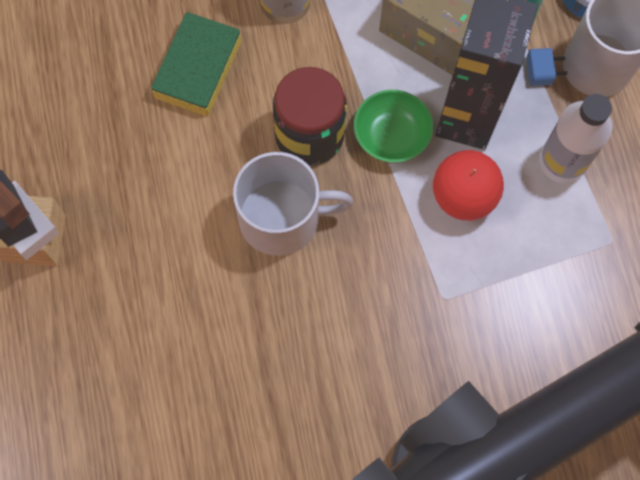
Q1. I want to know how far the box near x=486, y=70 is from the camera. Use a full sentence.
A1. As far as I can tell, the box near x=486, y=70 is 39.0 inches from the camera.

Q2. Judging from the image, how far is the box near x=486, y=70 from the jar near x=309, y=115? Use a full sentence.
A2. Taking depth into account, the box near x=486, y=70 and the jar near x=309, y=115 are 7.6 inches apart.

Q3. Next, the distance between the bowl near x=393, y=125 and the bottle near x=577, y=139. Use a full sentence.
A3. The estimated distance from the bottle near x=577, y=139 to the bowl near x=393, y=125 is 8.6 inches.

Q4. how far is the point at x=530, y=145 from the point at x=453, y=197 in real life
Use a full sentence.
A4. As the crow flies, the point at x=453, y=197 to the point at x=530, y=145 is 5.7 inches.

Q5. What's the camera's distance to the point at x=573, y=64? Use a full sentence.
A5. As far as I can tell, the point at x=573, y=64 is 45.8 inches from the camera.

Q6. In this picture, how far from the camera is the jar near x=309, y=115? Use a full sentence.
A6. The jar near x=309, y=115 sits 42.0 inches from the camera.

